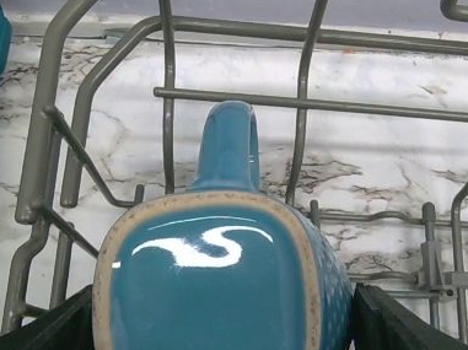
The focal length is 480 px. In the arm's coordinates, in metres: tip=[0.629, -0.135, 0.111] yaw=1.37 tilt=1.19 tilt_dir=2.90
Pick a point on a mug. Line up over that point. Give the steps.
Mug: pixel (221, 295)
Where the gripper would land: (235, 297)
Offset right in the picture ~ -0.004 m
Offset up in the picture ~ -0.008 m
Picture right, in the arm's axes = (cos(yaw), sin(yaw)) = (cos(1.37), sin(1.37)) = (0.199, 0.980)
Picture up, in the arm's axes = (-sin(yaw), cos(yaw)) = (-0.980, 0.199)
Move = offset right * picture right + offset up * picture up = -0.004 * (0.199, 0.980) + (-0.008) * (-0.980, 0.199) = (0.007, -0.006) m
Target = tip + move = (0.629, -0.135) + (0.007, -0.006) = (0.636, -0.141) m
Length of the move = sqrt(0.007**2 + (-0.006)**2) = 0.009 m
Lined up to begin with (within 0.02 m)? 0.009 < 0.02, so yes
